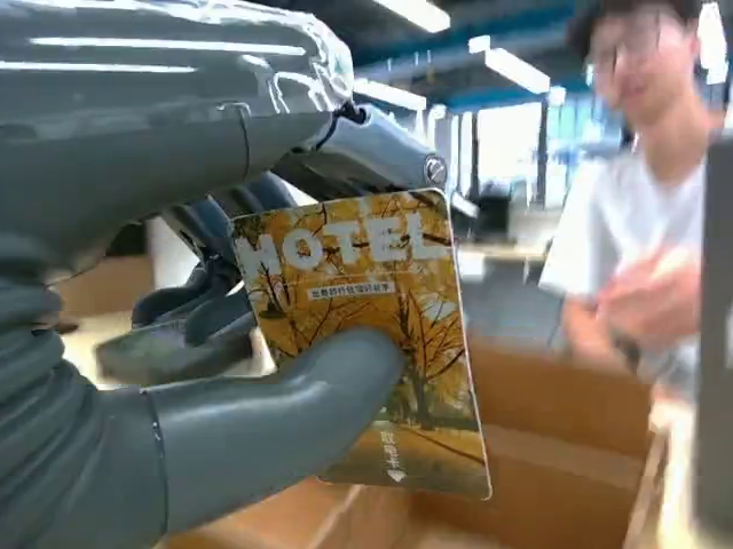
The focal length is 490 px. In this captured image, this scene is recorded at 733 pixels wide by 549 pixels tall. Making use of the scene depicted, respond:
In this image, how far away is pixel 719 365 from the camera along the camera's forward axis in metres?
0.269

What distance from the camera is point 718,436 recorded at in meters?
0.283

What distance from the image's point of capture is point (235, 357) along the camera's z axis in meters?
0.702

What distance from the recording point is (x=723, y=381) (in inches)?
10.67

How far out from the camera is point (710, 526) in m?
0.306

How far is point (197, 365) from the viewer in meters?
0.655

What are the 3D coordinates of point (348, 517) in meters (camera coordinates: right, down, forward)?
(-0.007, 0.105, 0.212)

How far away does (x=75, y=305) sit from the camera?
1.147 m

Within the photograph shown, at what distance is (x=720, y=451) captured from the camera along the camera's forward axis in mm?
285

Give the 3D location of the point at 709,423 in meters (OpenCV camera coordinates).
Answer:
(0.212, 0.093, 0.284)

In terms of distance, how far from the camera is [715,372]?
0.894 feet
